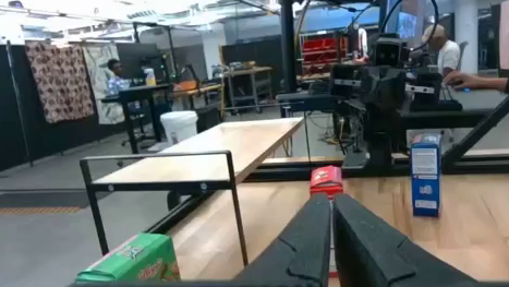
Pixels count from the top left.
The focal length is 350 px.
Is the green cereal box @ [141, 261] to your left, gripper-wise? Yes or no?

Yes.

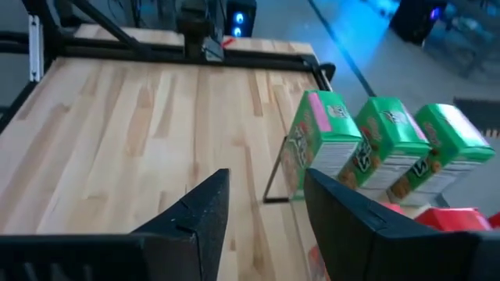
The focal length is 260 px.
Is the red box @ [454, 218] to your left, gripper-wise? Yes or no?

No.

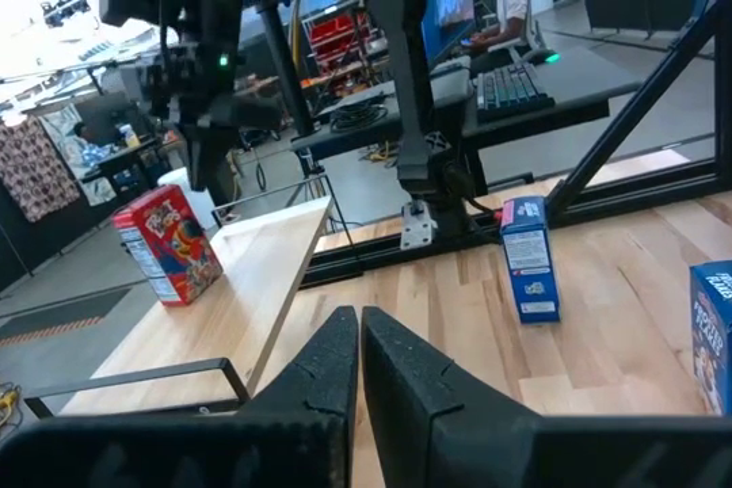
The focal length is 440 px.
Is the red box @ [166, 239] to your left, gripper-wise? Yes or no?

Yes.

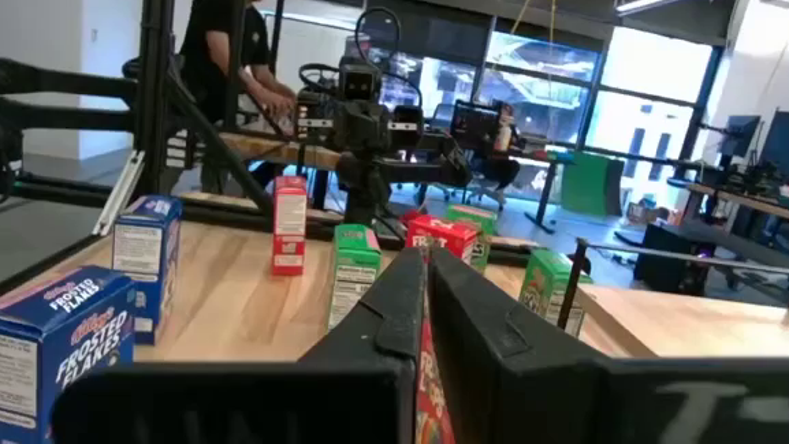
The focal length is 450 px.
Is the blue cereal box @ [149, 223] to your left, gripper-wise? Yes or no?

Yes.

